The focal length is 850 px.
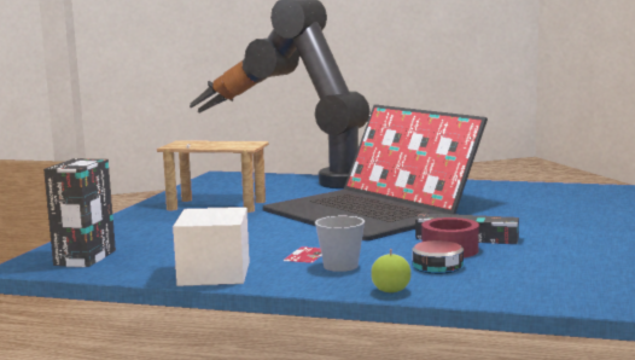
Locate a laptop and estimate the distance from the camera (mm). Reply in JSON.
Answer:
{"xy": [398, 172], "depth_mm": 1868}

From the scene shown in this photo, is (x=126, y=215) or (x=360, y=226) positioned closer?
(x=360, y=226)

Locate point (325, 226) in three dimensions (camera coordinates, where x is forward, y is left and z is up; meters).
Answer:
(1.450, -0.014, -0.079)

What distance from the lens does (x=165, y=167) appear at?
185.8 cm

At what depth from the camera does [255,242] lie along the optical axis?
5.258ft

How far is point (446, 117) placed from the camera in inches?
71.51

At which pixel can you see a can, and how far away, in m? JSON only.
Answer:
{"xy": [437, 256], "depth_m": 1.366}

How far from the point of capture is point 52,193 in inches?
57.79

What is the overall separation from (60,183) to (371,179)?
28.37 inches

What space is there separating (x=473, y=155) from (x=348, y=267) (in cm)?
46.1

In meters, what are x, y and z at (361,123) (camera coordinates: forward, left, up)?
(2.075, -0.108, 0.137)

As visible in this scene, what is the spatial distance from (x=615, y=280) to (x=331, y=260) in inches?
17.94

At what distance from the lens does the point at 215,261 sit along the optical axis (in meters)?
1.356

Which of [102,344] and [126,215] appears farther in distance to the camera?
[102,344]

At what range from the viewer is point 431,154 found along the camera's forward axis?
1.813 m

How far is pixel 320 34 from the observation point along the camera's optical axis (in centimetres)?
205.6

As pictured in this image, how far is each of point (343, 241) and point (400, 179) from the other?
49.9cm

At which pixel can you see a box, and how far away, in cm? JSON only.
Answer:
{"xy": [80, 212], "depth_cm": 146.3}

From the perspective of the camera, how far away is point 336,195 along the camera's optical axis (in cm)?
192.5

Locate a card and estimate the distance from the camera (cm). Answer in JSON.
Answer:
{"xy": [304, 255], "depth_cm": 150.3}
